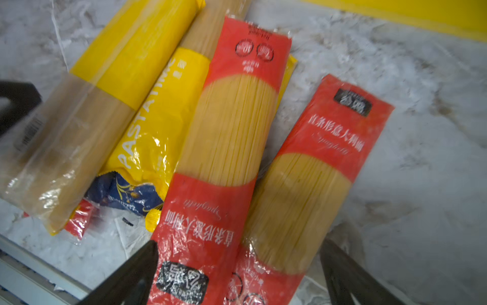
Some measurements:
(1) Under 70 mm from my fingertips to the red pack at (335,132)?
A) No
B) Yes
Solution: A
(2) Say whether the barcode label at (38,122) is less than 500 mm from the pincer tips.
A) No
B) Yes
Solution: B
